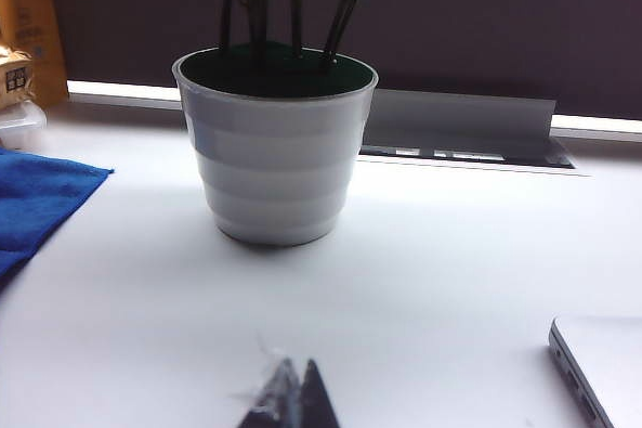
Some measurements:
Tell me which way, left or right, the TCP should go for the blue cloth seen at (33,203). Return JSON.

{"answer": "left"}

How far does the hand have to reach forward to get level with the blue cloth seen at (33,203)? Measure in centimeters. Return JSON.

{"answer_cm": 29.6}

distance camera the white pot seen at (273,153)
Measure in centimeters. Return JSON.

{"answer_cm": 34.7}

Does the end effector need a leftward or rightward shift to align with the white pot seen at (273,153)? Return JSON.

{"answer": "left"}

